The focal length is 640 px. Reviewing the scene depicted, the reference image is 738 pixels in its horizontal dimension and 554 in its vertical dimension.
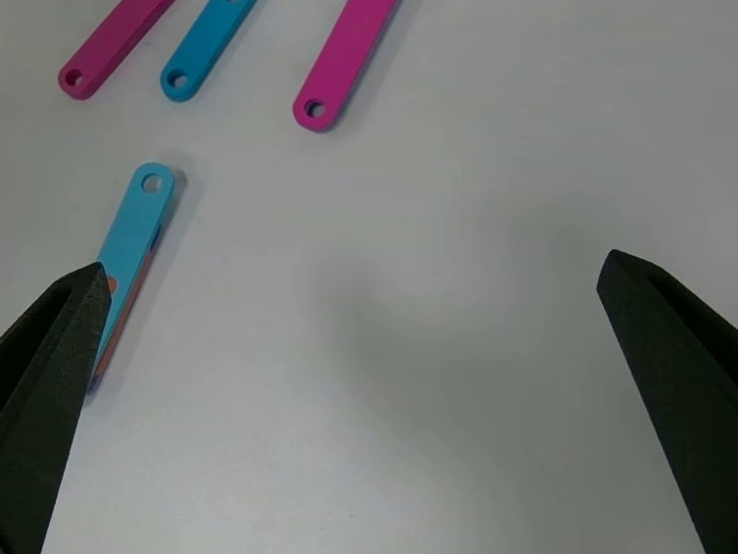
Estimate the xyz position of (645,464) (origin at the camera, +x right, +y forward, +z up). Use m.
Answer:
(0.107, 0.257, -0.073)

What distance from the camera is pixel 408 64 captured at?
302 millimetres

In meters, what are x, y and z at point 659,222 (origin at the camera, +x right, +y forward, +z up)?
(0.120, 0.280, 0.023)

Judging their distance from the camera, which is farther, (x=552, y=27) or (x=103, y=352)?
(x=552, y=27)

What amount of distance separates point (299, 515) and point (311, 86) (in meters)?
0.185

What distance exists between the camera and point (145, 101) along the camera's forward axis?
30.3cm

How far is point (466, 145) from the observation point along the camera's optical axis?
29.1 cm

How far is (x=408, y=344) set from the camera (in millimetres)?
271

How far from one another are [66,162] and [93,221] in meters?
0.035

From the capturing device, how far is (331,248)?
283 millimetres

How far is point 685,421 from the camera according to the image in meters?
0.099

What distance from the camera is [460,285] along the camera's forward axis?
27.6 cm

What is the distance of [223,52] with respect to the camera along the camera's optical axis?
0.307 m

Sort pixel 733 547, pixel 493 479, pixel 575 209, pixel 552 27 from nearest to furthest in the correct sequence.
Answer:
1. pixel 733 547
2. pixel 493 479
3. pixel 575 209
4. pixel 552 27

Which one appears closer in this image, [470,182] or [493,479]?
[493,479]

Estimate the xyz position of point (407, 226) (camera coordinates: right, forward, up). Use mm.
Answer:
(16, 283, 22)

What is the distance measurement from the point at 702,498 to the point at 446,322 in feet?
0.588

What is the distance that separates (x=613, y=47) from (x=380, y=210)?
127 millimetres

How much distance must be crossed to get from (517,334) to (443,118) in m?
0.102

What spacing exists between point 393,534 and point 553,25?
0.234 m

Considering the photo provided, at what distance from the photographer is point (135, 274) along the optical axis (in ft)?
0.895

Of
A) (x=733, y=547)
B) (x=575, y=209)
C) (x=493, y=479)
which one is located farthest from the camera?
(x=575, y=209)

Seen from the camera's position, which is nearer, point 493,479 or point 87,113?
point 493,479
